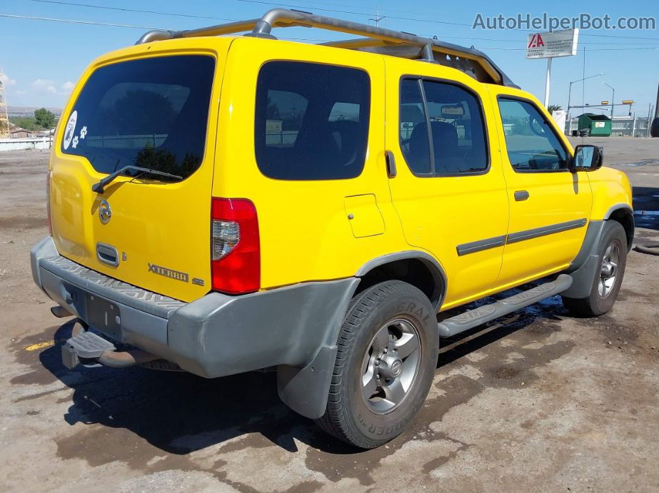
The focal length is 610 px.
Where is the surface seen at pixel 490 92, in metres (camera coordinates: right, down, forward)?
(1.10, -1.05, 4.20)

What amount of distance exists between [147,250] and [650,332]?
441cm

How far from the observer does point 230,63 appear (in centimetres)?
268

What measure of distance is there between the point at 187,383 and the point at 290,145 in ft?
6.97

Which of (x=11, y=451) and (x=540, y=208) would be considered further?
(x=540, y=208)

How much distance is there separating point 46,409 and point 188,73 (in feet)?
7.72

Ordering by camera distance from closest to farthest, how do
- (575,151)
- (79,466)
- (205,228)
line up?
(205,228) → (79,466) → (575,151)

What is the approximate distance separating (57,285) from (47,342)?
5.66 feet

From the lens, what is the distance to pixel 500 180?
4065 millimetres

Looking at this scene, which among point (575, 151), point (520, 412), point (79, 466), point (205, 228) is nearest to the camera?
point (205, 228)

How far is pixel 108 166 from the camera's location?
125 inches

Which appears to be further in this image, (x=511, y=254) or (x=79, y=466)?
(x=511, y=254)

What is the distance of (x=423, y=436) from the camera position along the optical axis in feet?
11.6

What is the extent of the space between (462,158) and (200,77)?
180 centimetres

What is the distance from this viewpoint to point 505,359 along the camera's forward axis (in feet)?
15.4

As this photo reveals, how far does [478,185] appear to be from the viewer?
388 cm

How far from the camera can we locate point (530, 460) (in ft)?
10.8

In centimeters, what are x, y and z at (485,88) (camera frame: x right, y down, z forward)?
(106, -107, 416)

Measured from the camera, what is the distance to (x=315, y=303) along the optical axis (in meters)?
2.88

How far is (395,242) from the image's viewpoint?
3210mm

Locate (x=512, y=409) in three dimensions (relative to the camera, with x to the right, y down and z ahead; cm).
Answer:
(116, 104, 387)

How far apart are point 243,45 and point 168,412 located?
7.56ft

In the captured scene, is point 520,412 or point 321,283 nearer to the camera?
point 321,283
